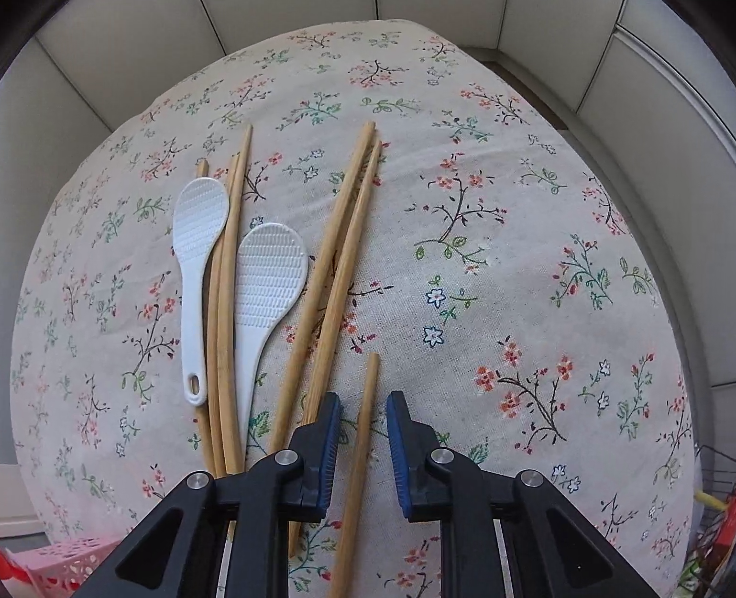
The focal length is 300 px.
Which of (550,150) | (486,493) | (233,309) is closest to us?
(486,493)

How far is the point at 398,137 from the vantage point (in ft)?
0.581

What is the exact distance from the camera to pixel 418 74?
0.664ft

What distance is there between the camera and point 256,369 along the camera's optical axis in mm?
134

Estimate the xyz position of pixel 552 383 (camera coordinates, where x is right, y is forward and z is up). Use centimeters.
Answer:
(9.0, 11.9, -3.9)

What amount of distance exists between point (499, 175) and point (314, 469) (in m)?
0.183

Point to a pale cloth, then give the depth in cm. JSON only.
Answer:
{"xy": [507, 286], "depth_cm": 13.6}

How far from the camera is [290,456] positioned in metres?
0.077

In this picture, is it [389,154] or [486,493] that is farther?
[389,154]

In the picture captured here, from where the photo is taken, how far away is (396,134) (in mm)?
178

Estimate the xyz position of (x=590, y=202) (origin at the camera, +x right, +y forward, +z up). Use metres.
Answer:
(0.150, 0.151, 0.070)

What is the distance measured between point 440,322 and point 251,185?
14.6 centimetres

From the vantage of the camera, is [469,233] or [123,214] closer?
[469,233]

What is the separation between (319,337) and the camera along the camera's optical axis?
13.3cm

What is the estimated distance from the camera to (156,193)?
18.4 centimetres

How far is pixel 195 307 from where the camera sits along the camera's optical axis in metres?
0.137

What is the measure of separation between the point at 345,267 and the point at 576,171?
0.182 metres

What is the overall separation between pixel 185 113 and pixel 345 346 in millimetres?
289
